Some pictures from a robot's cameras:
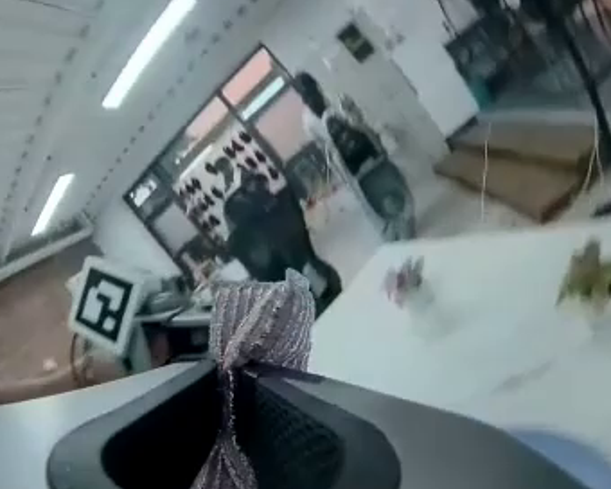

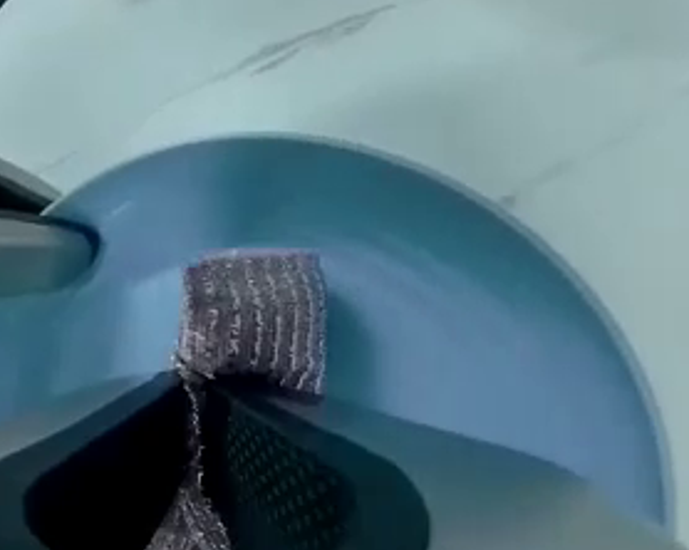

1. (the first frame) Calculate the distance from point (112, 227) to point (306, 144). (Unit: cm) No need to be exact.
Roughly 328 cm.
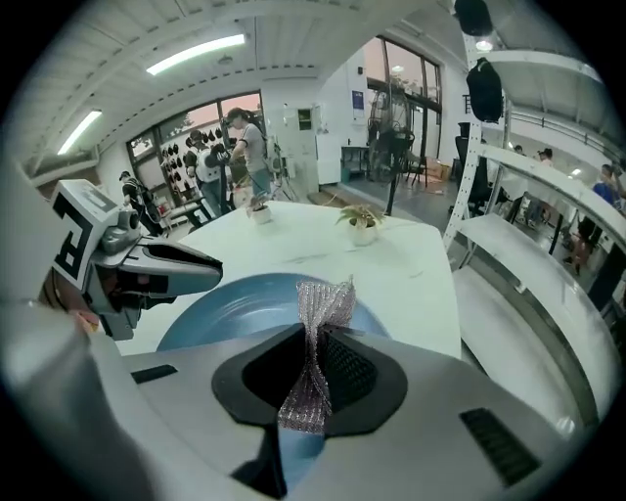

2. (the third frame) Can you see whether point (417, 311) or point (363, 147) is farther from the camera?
That's point (363, 147).
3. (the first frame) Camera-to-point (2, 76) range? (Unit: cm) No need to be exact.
Roughly 86 cm from the viewpoint.
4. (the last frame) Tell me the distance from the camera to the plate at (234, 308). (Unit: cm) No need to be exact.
The camera is 18 cm from the plate at (234, 308).
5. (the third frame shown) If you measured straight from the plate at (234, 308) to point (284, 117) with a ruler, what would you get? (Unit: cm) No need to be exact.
Approximately 315 cm.
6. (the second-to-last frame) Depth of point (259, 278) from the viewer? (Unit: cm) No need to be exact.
Close to 11 cm.
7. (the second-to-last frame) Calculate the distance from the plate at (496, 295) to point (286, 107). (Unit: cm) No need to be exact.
Around 11 cm, point to point.
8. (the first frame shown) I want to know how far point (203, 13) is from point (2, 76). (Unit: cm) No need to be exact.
About 197 cm apart.
